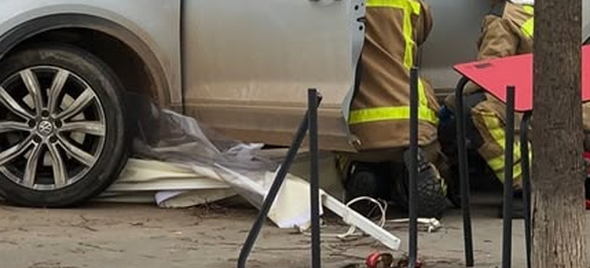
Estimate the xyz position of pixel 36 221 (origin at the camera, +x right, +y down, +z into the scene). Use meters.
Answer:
(-1.17, 0.40, 8.71)

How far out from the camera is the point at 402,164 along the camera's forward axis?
30.1ft

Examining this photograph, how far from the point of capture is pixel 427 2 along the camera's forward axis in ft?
30.7

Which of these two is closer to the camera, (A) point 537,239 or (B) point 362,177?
(A) point 537,239

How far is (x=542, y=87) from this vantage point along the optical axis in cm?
684

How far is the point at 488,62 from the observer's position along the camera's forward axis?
774 centimetres

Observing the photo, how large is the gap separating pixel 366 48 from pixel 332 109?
1.21 feet

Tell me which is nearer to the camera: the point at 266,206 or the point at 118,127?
the point at 266,206

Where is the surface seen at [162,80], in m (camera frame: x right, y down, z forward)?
(-0.62, -0.25, 9.06)

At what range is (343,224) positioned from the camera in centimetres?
897

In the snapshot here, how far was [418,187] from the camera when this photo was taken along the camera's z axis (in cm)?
880

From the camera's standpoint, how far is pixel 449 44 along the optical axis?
9474 millimetres

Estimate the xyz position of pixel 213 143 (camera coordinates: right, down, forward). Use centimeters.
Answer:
(-39, 5, 912)

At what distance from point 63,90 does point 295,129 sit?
1091 mm

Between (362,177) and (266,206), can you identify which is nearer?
(266,206)

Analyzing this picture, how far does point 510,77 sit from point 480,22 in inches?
76.5

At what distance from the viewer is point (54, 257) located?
26.1 feet

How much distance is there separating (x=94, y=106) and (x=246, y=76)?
727 mm

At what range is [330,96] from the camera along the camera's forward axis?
346 inches

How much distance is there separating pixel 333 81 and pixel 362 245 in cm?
78

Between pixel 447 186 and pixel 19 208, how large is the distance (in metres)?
2.09
